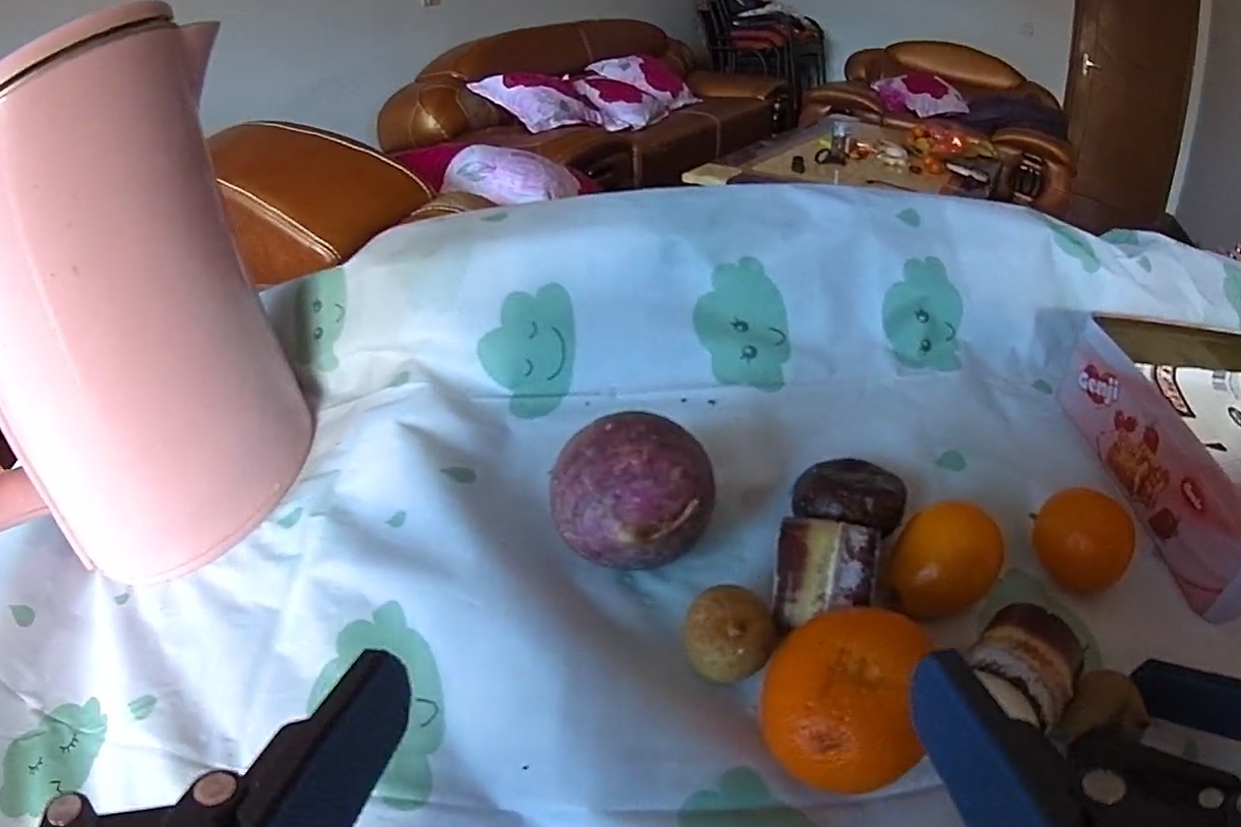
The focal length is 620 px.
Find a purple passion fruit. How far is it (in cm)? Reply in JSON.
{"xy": [631, 490], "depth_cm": 17.3}
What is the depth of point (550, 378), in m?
0.273
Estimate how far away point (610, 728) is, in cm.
15.5
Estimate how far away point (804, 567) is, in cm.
16.8
